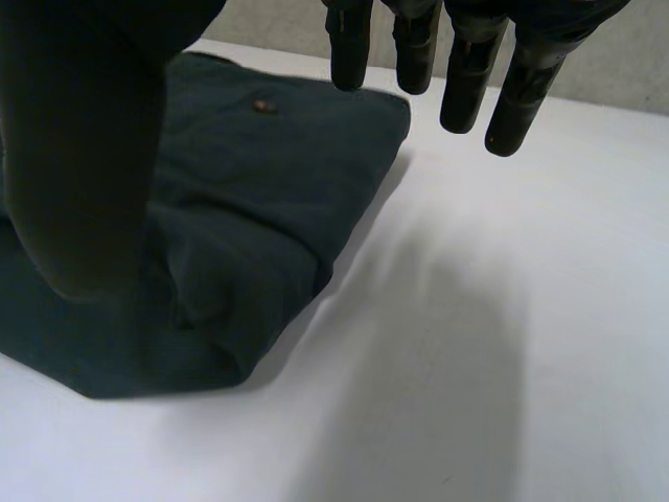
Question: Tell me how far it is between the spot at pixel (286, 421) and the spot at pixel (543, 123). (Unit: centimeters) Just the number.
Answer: 46.4

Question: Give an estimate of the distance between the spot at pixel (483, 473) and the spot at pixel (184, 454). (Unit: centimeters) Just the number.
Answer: 10.1

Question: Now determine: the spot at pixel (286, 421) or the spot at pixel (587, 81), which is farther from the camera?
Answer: spot at pixel (587, 81)

